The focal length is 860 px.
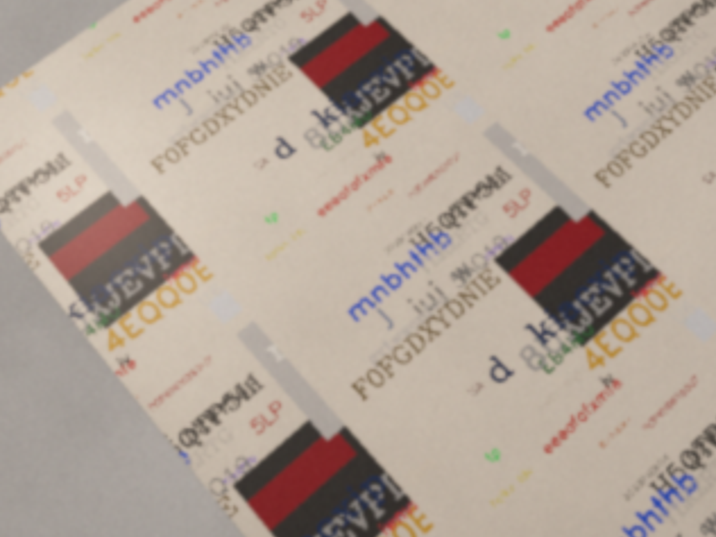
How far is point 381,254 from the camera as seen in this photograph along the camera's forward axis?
0.216 m

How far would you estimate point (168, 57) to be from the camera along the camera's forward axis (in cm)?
24.5

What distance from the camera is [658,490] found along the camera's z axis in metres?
0.187

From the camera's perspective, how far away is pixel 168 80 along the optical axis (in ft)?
0.794

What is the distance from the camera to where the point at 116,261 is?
0.223 meters

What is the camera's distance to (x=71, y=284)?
0.222 m

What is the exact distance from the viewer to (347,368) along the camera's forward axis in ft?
0.675

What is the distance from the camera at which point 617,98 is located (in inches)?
8.87

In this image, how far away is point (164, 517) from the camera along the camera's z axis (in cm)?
19.7
